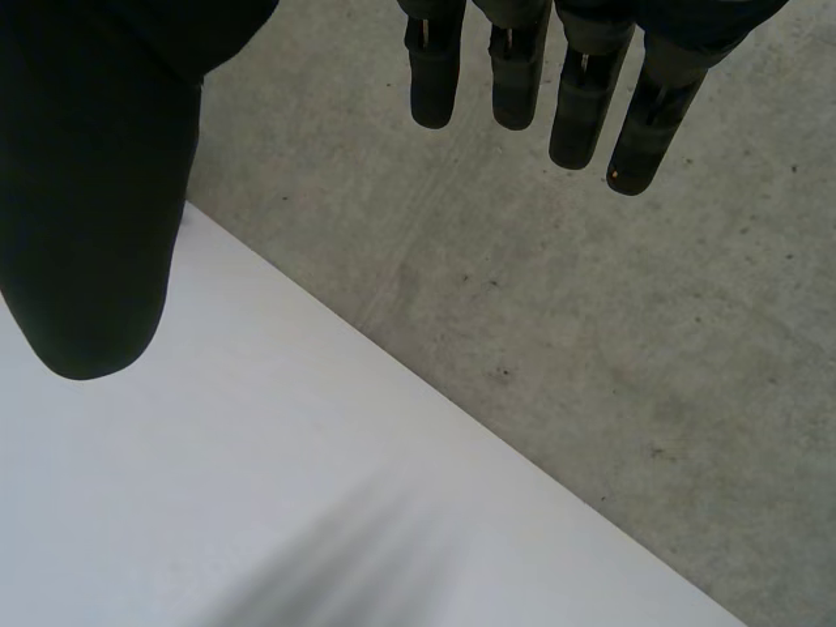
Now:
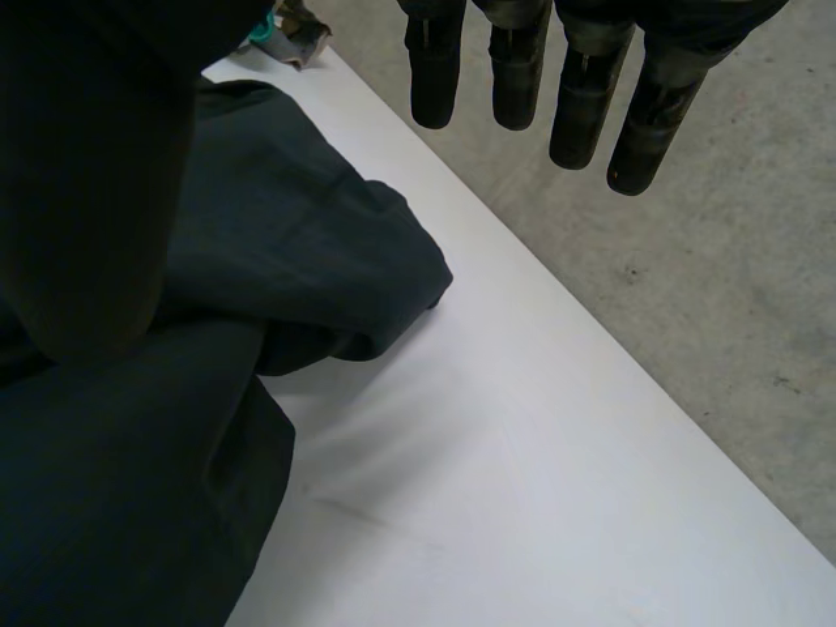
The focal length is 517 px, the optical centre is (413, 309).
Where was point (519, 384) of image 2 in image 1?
[402, 519]
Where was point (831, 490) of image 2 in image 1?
[727, 550]
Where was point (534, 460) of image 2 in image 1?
[426, 606]
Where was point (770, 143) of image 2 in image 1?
[589, 241]
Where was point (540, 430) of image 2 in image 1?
[429, 567]
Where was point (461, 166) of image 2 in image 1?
[327, 295]
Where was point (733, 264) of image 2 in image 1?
[588, 350]
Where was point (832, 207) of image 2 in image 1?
[652, 288]
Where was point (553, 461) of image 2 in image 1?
[447, 601]
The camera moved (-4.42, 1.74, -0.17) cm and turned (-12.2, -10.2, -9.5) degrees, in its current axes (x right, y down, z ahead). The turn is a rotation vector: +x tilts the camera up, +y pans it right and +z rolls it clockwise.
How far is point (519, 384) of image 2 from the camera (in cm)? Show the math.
Match in image 1: (402, 519)
Lens distortion: small
With the camera's turn undone = (402, 519) rotated by (12.2, 10.2, 9.5) degrees = (468, 404)
Shift in x = 468 - 519 = -51 px
Pixels from centre = 468 - 413 = 55 px
Depth = (focal length · move right - pixels from centre · move ahead) / shift = (517 · (-4.42) - 55 · (-0.17)) / (-51) = (-2285.14 - (-9.35)) / (-51) = -2275.79 / (-51) = 44.6 cm
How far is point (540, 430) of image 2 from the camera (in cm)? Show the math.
Match in image 1: (429, 567)
Lens distortion: small
With the camera's turn undone = (429, 567) rotated by (12.2, 10.2, 9.5) degrees = (486, 450)
Shift in x = 486 - 540 = -54 px
Pixels from centre = 486 - 413 = 73 px
Depth = (focal length · move right - pixels from centre · move ahead) / shift = (517 · (-4.42) - 73 · (-0.17)) / (-54) = (-2285.14 - (-12.41)) / (-54) = -2272.73 / (-54) = 42.1 cm
